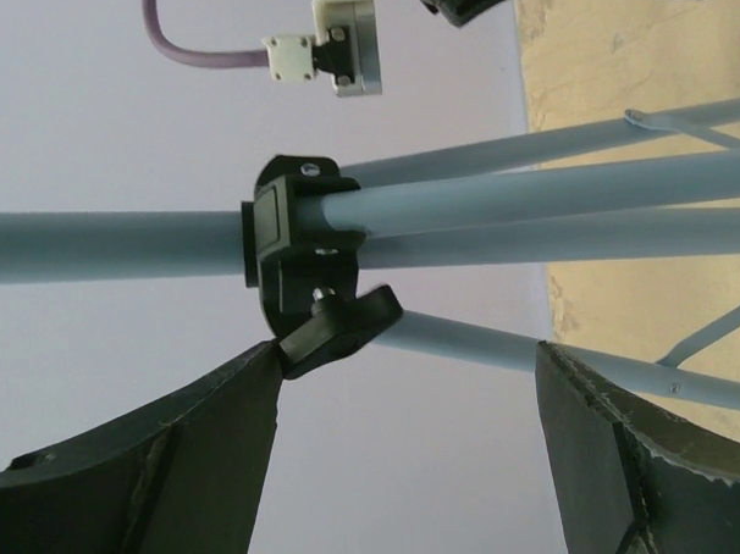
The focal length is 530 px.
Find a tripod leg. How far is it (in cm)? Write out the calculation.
Pixel: (442, 205)
Edges: (621, 162), (626, 208)
Span in pixels = √((626 − 621)² + (208 − 162)²) = 46 px
Real span ≈ 1.2 cm
Distance = focal length × real span / span in pixels = 530 × 1.2 / 46 = 13.8 cm
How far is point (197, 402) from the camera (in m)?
0.097
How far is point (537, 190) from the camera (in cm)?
13.7
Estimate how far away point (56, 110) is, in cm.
54.5
